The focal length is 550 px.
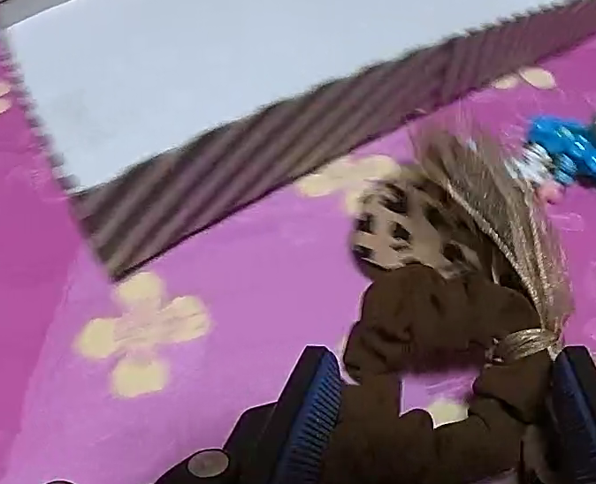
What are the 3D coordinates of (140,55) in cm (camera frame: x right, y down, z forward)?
(-8.3, -9.0, 25.5)

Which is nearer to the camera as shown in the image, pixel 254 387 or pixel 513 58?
pixel 254 387

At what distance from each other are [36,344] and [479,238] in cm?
14.1

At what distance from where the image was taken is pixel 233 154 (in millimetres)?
167

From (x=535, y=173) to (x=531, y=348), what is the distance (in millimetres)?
89

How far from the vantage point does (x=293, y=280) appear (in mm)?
169

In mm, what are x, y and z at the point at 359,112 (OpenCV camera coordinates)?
(21, -47, 192)

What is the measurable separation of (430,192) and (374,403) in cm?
7.4

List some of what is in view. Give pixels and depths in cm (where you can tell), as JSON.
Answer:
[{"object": "striped tray", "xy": [308, 87]}, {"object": "beige tassel", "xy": [510, 228], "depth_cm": 14.0}]

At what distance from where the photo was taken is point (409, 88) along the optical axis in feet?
0.657

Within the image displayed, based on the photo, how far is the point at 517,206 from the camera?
0.142m

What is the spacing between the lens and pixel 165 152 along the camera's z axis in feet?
0.492

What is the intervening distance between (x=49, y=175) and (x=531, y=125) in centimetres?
19.5

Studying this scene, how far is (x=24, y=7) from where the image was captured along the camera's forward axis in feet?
0.935

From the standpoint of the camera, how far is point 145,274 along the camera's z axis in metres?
0.172

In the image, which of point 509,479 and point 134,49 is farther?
point 134,49

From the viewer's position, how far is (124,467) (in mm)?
132

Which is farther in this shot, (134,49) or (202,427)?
(134,49)
